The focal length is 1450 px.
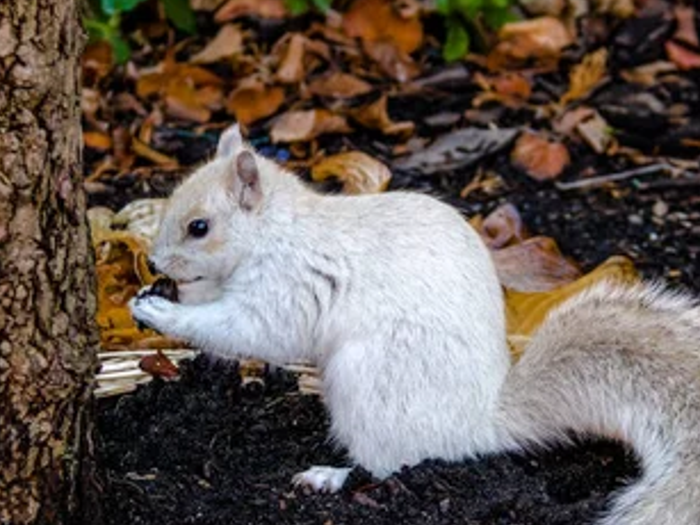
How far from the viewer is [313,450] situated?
2.59 m

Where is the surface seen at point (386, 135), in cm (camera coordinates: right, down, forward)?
(10, -35, 399)

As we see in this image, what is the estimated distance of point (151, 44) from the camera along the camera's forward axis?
438cm

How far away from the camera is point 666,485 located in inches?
89.5

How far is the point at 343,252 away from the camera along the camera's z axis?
2.70m

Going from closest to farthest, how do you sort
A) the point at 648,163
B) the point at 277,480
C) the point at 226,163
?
the point at 277,480 < the point at 226,163 < the point at 648,163

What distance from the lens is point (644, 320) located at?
8.46 ft

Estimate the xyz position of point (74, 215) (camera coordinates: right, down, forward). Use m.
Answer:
(-0.37, -0.06, 1.94)

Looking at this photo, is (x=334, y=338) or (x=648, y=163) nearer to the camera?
(x=334, y=338)

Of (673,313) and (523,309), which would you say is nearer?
(673,313)

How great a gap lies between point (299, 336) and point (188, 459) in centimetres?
37

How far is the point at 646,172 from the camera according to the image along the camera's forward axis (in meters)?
3.87

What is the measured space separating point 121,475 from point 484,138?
1.85 meters

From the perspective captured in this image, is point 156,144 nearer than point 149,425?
No

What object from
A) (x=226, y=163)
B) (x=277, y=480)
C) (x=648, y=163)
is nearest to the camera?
(x=277, y=480)

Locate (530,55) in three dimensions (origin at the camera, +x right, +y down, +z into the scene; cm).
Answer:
(53, -61, 432)

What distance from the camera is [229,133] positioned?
3.05 m

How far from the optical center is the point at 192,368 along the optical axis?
9.11ft

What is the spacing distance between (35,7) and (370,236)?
1.04 meters

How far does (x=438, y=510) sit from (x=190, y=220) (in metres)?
0.82

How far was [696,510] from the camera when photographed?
2207 millimetres

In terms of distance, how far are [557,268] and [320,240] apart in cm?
69

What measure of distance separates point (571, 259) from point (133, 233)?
1.02m
